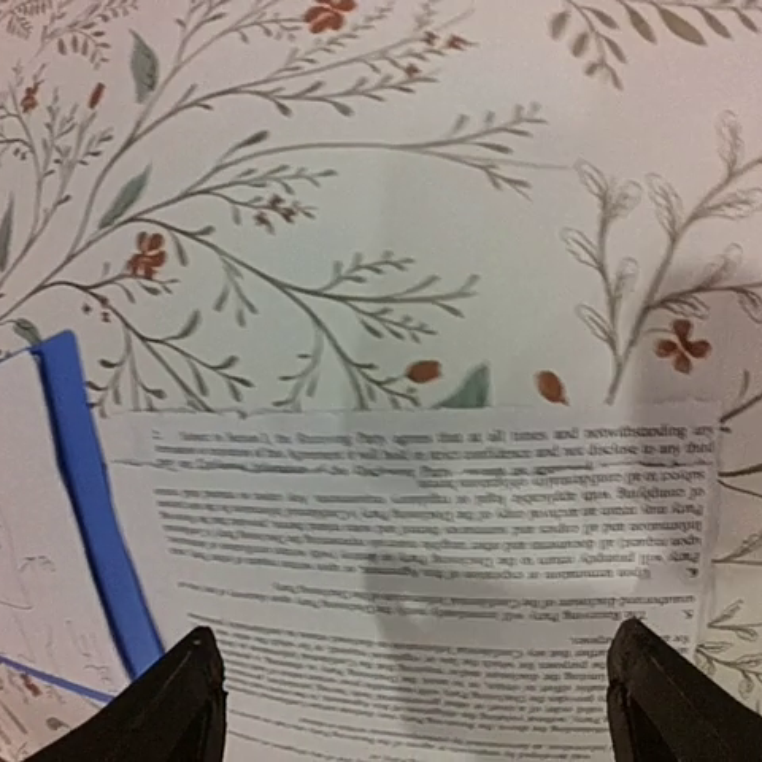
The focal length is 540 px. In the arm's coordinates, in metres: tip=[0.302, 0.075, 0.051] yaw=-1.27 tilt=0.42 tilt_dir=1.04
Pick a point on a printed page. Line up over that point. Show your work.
Printed page: pixel (415, 583)
Where the gripper would land: (464, 557)
Offset right in the image ≈ -0.013 m
Offset up in the image ≈ -0.009 m
Image right, in the arm's axes = (cos(yaw), sin(yaw)) = (cos(-1.27), sin(-1.27)) = (0.296, -0.955)
Image up, in the arm's axes = (-sin(yaw), cos(yaw)) = (0.955, 0.296)
Move = offset right · image right + offset up · image up = -0.013 · (0.296, -0.955) + (-0.009) · (0.955, 0.296) = (-0.012, 0.010) m
Target = tip + move = (0.302, 0.075) + (-0.012, 0.010) = (0.290, 0.085) m
Length of the move = √((-0.012)² + 0.010²) = 0.016 m
Lined up to begin with (within 0.02 m)? 0.016 < 0.02, so yes
